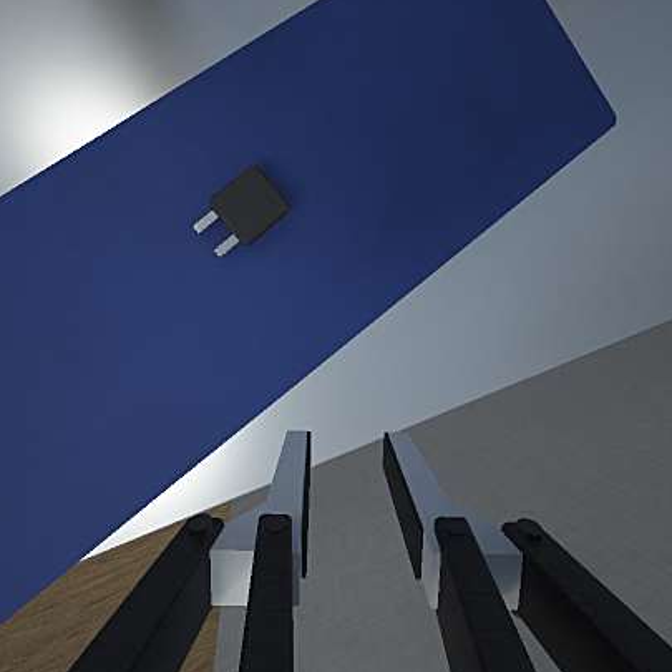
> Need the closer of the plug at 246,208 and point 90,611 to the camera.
The plug at 246,208.
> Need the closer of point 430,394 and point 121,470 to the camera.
Point 121,470.
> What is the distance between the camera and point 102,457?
254 millimetres.
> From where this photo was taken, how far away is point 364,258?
284 millimetres.
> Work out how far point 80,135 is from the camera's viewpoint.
228 millimetres.
